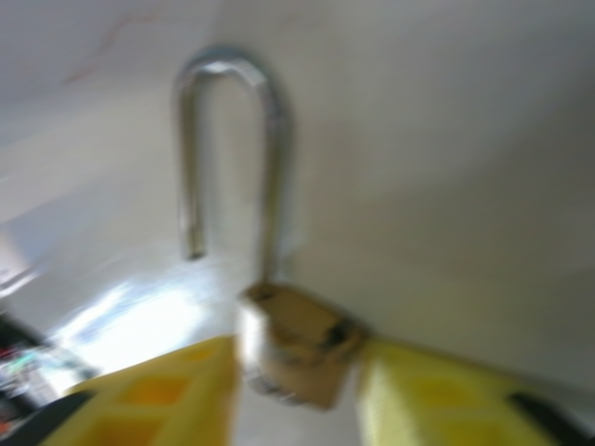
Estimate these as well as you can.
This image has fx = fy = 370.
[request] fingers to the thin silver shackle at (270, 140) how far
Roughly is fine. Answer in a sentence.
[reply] From the fingertips, the distance to the thin silver shackle at (270, 140) comes to 2 inches.
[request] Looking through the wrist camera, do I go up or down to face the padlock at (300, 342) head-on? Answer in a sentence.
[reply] Pointing the TCP at the padlock at (300, 342) means moving it in the image up.
